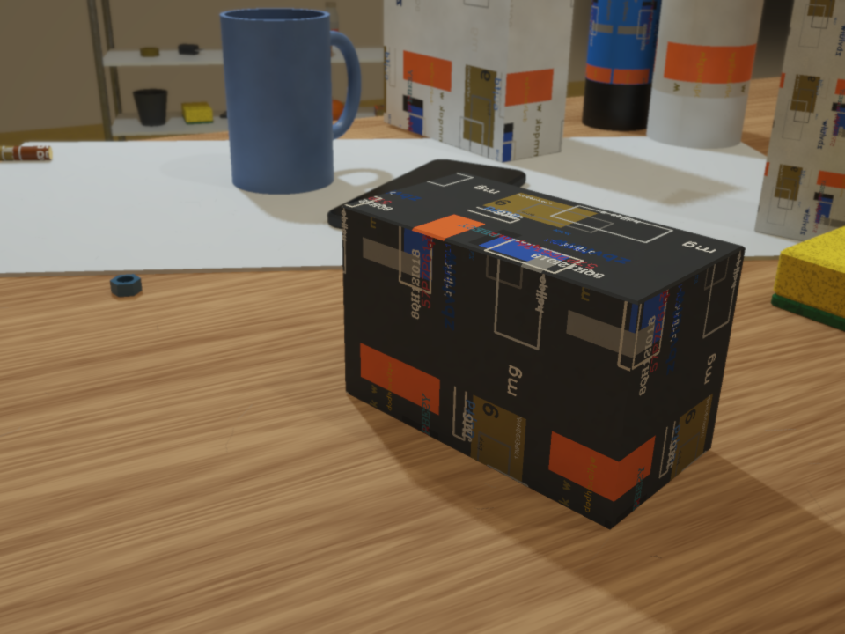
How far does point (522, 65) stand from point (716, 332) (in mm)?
401

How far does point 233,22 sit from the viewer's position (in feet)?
1.82

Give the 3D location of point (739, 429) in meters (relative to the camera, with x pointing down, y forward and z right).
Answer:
(0.042, 0.340, 0.119)

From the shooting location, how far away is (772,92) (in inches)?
37.75

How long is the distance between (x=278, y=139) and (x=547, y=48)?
0.22 metres

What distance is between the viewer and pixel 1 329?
40.9 centimetres

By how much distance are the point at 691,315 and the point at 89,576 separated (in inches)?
7.67

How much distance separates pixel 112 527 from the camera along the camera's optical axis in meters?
0.28

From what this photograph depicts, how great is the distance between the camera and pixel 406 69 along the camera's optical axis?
74.5cm

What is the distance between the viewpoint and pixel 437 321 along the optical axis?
0.31 meters

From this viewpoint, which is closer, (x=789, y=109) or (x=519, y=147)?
(x=789, y=109)

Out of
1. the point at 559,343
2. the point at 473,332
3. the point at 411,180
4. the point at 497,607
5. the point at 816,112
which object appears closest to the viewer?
the point at 497,607

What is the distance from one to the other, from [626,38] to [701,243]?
50.8 centimetres

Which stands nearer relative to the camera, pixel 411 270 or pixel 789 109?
pixel 411 270

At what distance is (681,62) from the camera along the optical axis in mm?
704

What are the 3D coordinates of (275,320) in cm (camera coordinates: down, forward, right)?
(0.1, 42.3, -6.9)

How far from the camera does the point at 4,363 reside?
38.0 centimetres
